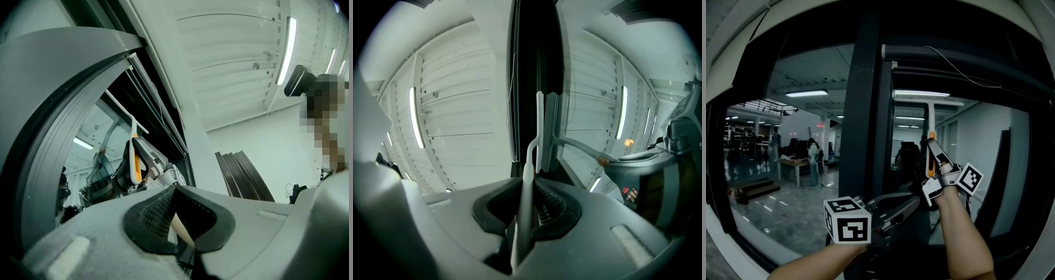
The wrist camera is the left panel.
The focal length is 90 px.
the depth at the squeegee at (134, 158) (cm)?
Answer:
The camera is 18.9 centimetres from the squeegee at (134, 158).
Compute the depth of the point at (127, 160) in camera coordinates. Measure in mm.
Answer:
The depth is 190 millimetres.
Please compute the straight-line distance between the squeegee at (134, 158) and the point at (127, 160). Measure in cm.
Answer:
It comes to 2.1 centimetres.
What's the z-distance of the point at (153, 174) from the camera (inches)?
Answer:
Maybe 7.3 inches.
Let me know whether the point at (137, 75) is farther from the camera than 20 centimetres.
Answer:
Yes
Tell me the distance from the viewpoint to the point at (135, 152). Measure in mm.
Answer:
203 millimetres.
